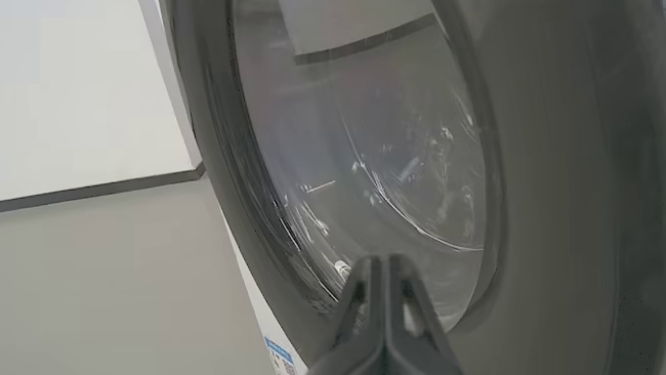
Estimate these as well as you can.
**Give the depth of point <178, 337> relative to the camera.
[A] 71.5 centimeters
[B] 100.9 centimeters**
[B]

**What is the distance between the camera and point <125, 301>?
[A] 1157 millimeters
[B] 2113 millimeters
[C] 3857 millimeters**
[A]

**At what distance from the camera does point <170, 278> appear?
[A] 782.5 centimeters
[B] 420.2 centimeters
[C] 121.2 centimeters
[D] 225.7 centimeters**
[C]

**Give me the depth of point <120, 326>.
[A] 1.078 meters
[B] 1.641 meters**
[A]

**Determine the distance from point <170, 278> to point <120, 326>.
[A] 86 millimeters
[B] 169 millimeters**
[B]

